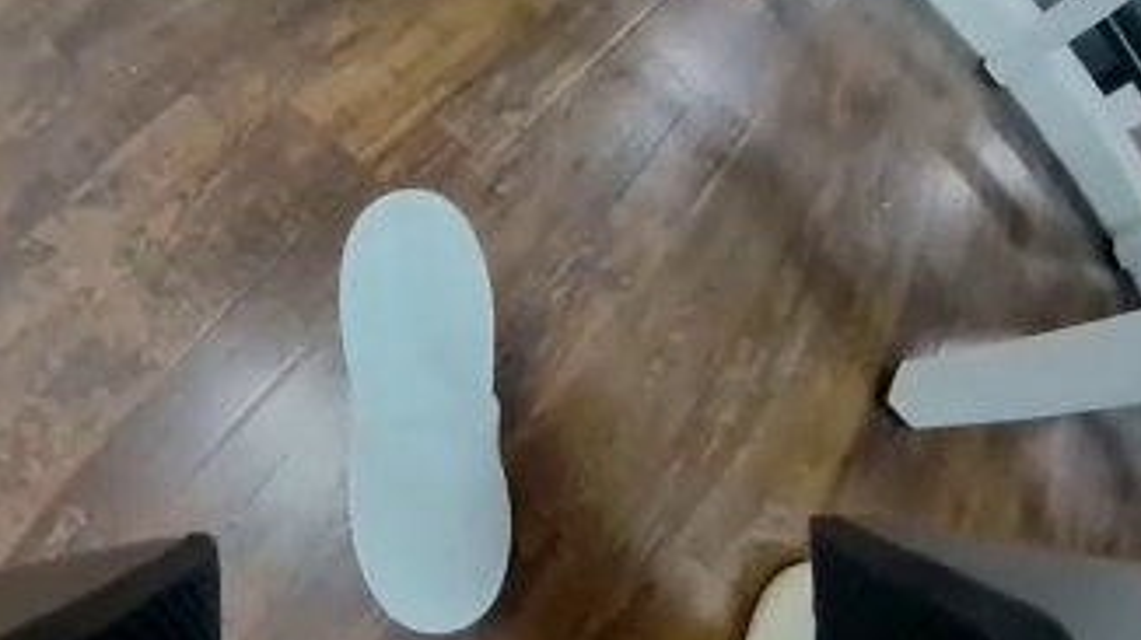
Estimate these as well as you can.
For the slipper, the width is 112 mm.
